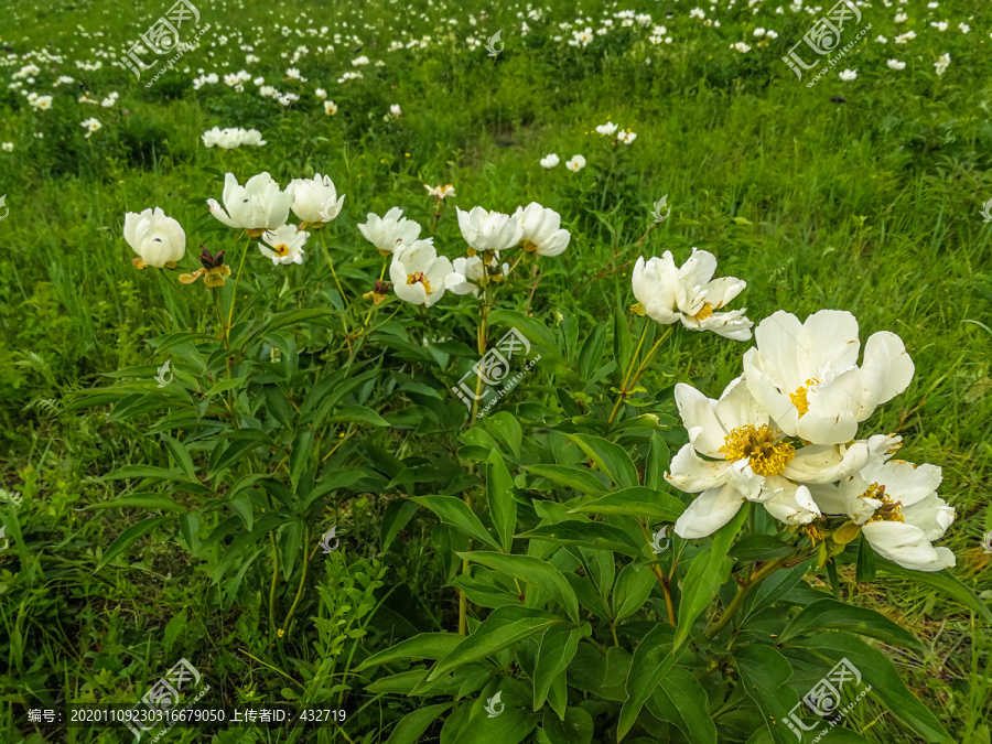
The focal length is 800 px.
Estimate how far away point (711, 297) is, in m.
0.715
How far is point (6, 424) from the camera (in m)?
1.124
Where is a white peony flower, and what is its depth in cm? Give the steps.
Pixel: (752, 463)
Edges: (675, 456), (888, 448)
Size in the image = √((888 - 675)² + (456 - 448)²) = 213 px
Actual size ≈ 12.9 cm
Distance = focal length × actual size / size in the image = 800 × 12.9 / 213 = 48.5 cm
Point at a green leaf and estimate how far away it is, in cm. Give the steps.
Pixel: (707, 574)
Edges: (674, 644), (745, 503)
Size in the image = √((745 - 674)² + (644 - 503)²) = 158 px
Actual size ≈ 9.2 cm
Distance = focal length × actual size / size in the image = 800 × 9.2 / 158 = 46.6 cm
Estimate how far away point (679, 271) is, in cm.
69.3
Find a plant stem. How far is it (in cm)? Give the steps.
Pixel: (301, 579)
Edges: (288, 629), (309, 525)
Size in the image = √((309 - 288)² + (629 - 525)²) = 106 px
Actual size ≈ 11.0 cm
Distance = focal length × actual size / size in the image = 800 × 11.0 / 106 = 83.0 cm
